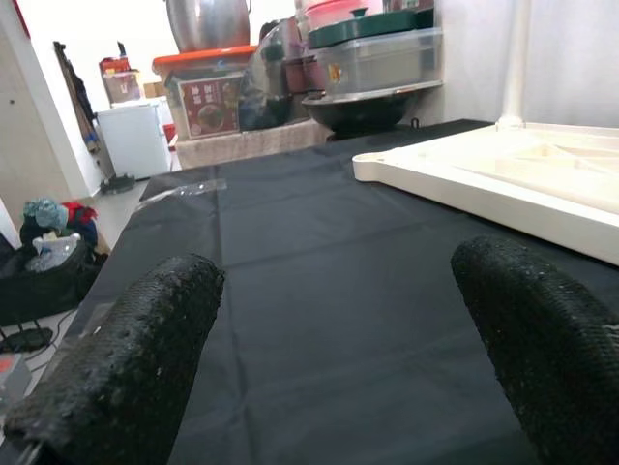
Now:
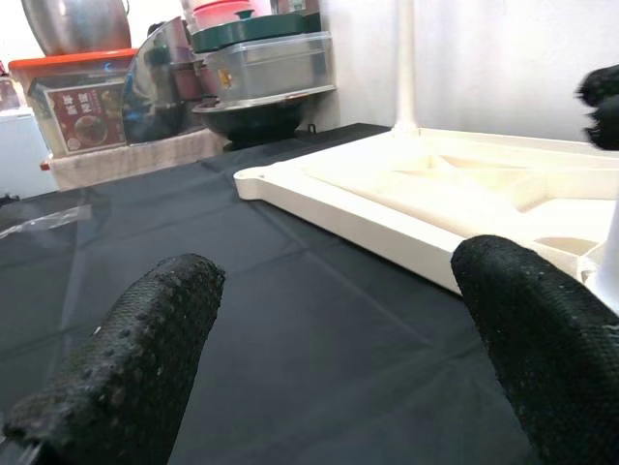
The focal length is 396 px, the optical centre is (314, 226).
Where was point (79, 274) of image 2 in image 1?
[227, 230]
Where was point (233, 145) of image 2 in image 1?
[335, 136]
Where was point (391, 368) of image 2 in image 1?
hidden
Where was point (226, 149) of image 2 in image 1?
[329, 139]
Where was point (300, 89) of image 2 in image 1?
[407, 84]
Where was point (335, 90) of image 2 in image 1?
[441, 86]
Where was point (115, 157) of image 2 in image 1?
[228, 142]
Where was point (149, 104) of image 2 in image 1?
[261, 95]
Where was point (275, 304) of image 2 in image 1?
[401, 263]
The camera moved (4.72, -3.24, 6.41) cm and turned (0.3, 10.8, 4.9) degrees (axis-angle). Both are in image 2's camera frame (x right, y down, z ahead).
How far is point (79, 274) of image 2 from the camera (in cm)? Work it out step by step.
In image 1: (227, 230)
Lens distortion: small
Without the rotation = (227, 230) rotated by (-0.3, -10.8, -4.9) degrees = (145, 244)
Disparity in x = 145 - 79 = 66 px
Pixels from centre = 145 - 314 = -169 px
Depth = (focal length * move right - pixels from centre * move ahead) / disparity = (396 * 4.72 - (-169) * 6.41) / 66 = (1869.12 - (-1083.29)) / 66 = 2952.41 / 66 = 44.7 cm
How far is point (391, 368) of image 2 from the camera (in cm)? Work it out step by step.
In image 1: hidden, so can't triangulate
Depth by eye ≈ 24.9 cm
